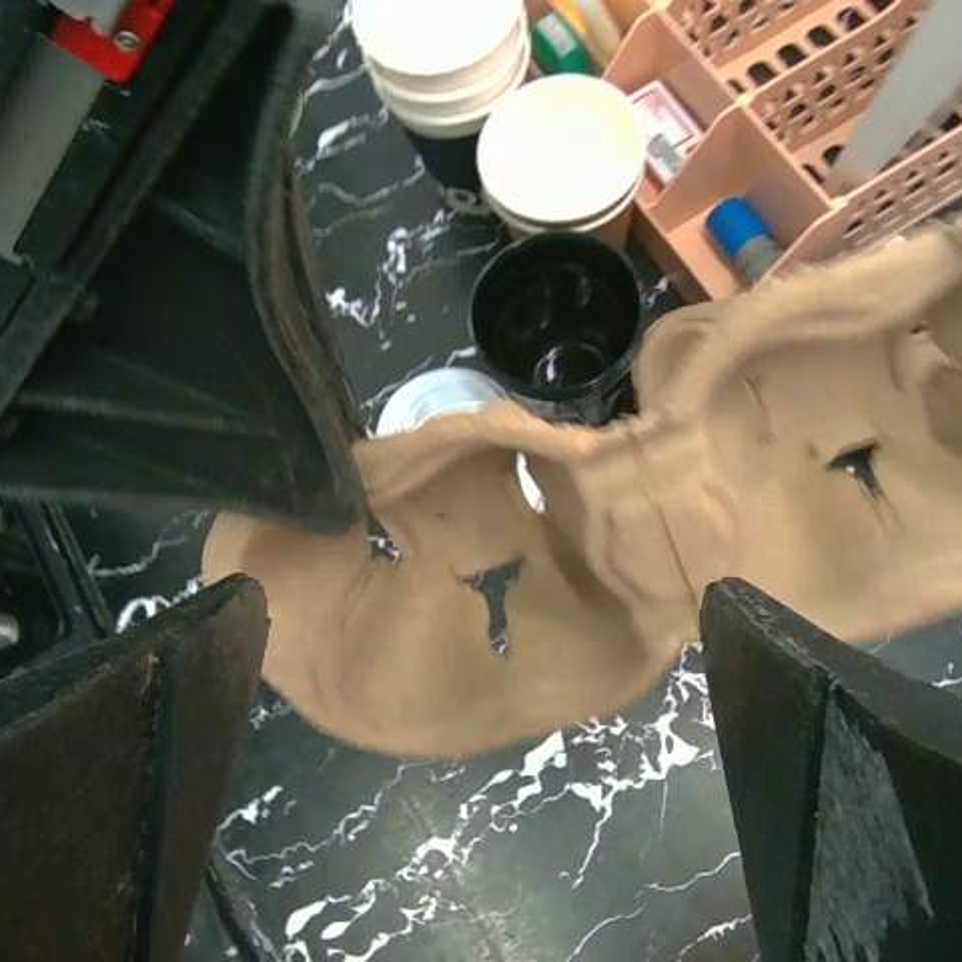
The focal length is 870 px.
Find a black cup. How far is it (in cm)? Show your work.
Pixel: (552, 309)
Edges: (469, 317), (640, 317)
Apparent size = 640 - 469 = 171 px
Actual size ≈ 8.7 cm
Distance = focal length · actual size / apparent size = 870 · 8.7 / 171 = 44.3 cm
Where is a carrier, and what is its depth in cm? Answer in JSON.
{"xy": [874, 401], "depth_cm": 21.2}
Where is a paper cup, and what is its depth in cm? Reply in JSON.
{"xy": [560, 157], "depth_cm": 45.0}
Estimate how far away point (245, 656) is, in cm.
14.0
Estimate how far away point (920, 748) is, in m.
0.074
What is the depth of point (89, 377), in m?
0.139
